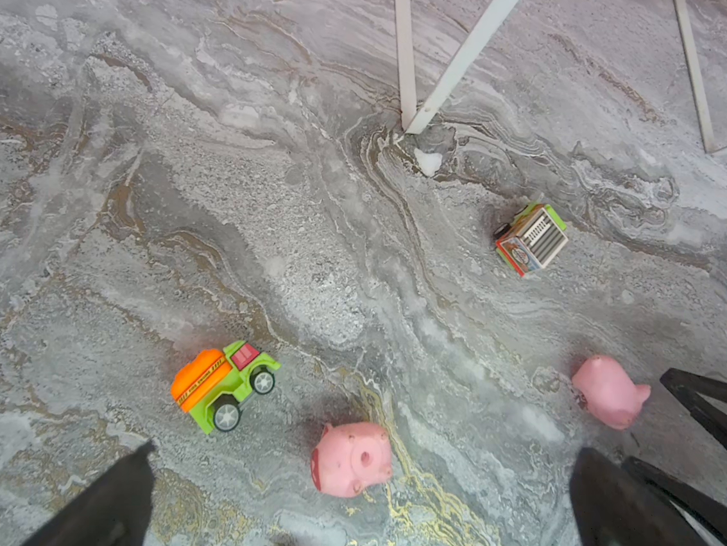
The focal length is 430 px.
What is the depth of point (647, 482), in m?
0.232
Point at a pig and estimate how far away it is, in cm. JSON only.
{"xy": [351, 459], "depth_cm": 22.0}
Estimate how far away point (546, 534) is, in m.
0.267
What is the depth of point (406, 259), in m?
0.284
